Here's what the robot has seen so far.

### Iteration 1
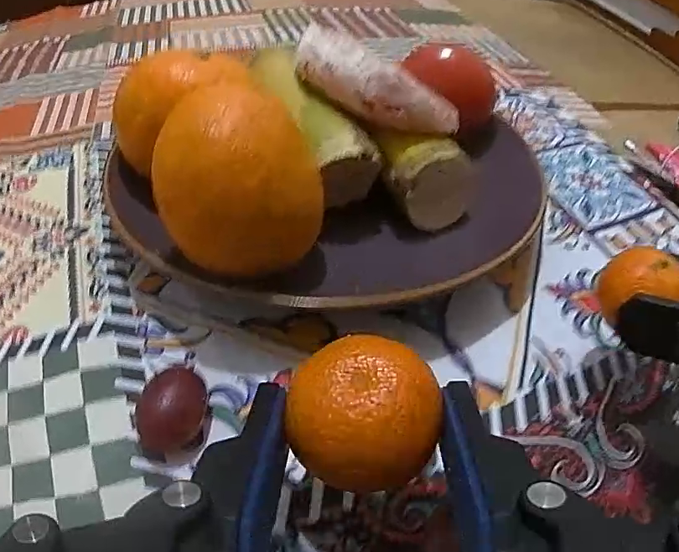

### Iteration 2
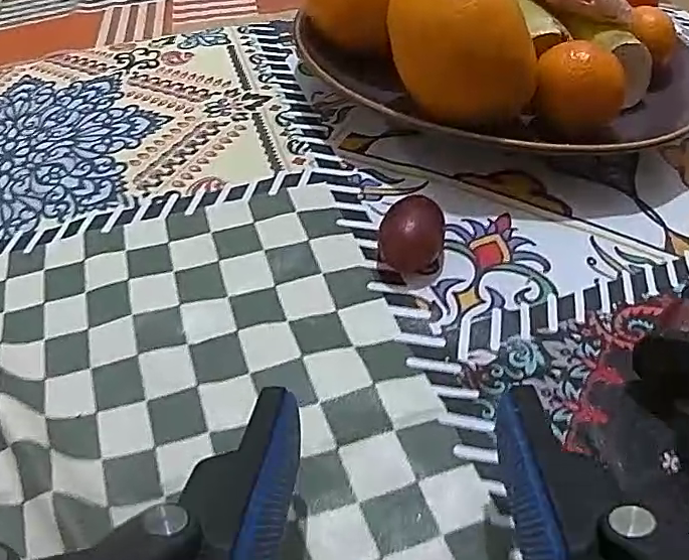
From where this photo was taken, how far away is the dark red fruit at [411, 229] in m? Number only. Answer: 0.18
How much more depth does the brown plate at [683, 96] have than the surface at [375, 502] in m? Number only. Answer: 0.10
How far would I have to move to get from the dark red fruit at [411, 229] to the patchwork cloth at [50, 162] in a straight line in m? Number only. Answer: 0.15
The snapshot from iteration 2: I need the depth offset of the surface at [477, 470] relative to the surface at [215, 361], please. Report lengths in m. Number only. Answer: -0.02
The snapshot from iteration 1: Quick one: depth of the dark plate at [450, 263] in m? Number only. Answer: 0.18
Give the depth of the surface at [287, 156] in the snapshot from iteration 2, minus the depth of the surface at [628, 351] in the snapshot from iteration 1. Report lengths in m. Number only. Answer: 0.05
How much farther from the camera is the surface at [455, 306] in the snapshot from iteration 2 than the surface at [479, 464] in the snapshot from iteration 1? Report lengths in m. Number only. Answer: 0.10
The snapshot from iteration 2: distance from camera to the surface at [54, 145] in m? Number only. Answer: 0.24
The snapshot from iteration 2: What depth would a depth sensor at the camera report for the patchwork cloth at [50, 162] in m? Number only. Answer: 0.23
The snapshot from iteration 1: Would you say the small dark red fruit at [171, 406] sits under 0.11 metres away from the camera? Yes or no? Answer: no
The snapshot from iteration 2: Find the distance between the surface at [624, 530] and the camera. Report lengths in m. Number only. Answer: 0.07
